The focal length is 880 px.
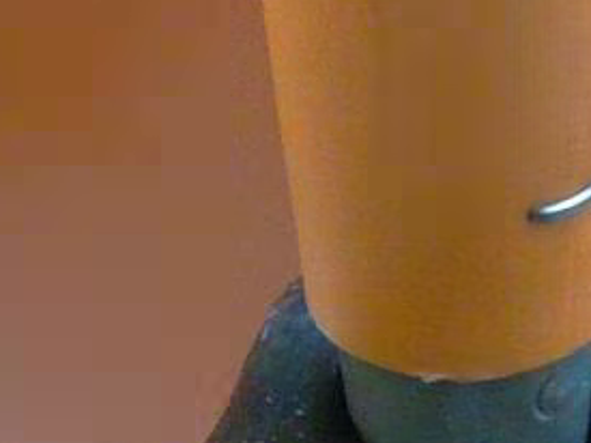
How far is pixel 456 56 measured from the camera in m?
0.057

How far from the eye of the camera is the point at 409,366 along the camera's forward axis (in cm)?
5.9

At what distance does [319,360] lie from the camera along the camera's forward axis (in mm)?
71

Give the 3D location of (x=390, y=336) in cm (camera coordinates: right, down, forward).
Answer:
(0.7, 0.8, 5.9)

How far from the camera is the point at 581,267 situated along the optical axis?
0.056 m

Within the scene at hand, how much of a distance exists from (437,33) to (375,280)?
1.7 centimetres

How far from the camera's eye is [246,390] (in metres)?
0.072

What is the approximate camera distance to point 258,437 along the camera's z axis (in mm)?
66

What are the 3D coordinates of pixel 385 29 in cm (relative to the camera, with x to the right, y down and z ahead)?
(0.6, -1.2, 5.8)

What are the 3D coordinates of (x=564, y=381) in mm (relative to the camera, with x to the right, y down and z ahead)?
(19, 11, 60)

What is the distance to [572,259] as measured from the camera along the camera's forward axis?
56mm

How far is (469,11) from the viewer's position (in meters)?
0.056

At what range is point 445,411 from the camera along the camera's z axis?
6.1 centimetres
